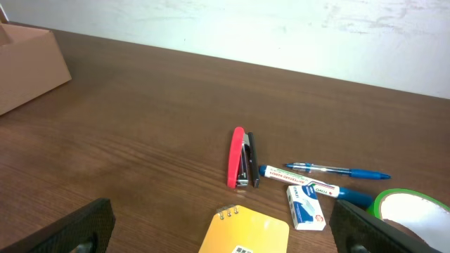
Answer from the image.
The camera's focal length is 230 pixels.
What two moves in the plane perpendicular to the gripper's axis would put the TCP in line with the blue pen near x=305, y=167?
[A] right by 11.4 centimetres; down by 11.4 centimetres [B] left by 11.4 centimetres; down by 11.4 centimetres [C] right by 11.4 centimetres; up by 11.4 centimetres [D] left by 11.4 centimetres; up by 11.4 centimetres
A
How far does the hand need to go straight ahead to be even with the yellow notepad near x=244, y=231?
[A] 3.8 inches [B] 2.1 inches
A
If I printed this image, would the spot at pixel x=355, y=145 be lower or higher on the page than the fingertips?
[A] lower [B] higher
B
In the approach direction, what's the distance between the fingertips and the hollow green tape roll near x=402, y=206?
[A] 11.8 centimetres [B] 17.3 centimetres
A
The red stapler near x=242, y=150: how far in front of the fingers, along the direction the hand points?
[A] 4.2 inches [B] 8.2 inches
B
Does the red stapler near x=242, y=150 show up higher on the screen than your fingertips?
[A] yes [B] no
A
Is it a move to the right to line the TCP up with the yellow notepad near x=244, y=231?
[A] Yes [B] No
A
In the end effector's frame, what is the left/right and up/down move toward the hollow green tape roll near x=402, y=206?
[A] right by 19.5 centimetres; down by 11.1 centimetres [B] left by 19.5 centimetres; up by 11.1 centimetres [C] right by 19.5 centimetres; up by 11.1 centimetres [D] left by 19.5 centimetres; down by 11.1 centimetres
A
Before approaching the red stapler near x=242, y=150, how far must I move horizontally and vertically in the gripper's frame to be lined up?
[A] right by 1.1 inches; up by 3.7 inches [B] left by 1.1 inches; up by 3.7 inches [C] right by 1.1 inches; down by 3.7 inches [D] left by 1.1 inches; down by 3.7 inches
C
